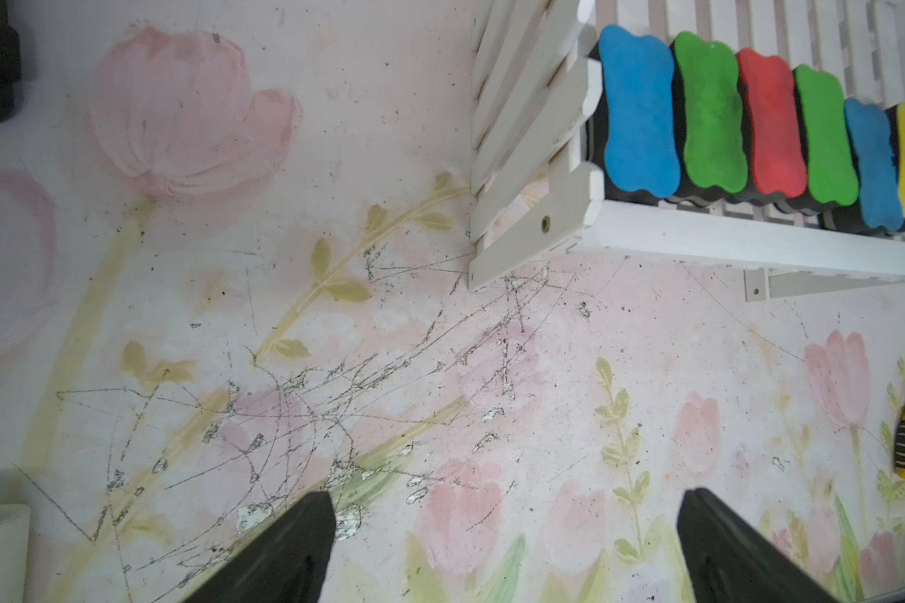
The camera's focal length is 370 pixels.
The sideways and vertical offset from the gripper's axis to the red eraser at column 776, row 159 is 13.3 cm to the right and 6.6 cm up.
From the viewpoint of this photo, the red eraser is 18.0 cm away.
